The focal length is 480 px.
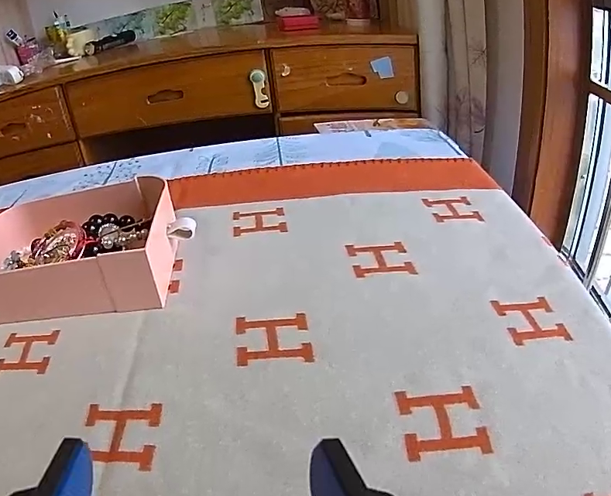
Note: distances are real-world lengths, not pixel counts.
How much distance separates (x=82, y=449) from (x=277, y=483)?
5.06 inches

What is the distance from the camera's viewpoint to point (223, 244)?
15.10 inches

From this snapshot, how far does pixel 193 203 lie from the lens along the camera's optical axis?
1.478 ft

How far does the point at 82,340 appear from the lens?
0.292 metres

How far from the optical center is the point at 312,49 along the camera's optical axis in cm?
99.3

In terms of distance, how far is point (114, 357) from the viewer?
276 millimetres

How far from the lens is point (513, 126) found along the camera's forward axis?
0.909 meters

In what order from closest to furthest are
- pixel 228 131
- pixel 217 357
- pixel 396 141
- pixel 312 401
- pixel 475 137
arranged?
pixel 312 401 → pixel 217 357 → pixel 396 141 → pixel 475 137 → pixel 228 131

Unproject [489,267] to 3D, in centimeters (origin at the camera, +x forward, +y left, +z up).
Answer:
(34.1, -14.0, -1.0)

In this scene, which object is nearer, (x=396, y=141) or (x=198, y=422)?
(x=198, y=422)

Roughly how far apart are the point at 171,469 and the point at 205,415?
0.037m

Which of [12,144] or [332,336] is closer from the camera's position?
[332,336]

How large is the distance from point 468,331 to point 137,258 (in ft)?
0.712

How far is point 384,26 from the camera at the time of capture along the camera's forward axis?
109.4cm

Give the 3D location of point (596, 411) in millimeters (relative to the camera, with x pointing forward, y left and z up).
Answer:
(226, -174, -82)

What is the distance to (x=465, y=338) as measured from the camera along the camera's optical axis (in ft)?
0.919

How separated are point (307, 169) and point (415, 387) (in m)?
0.302
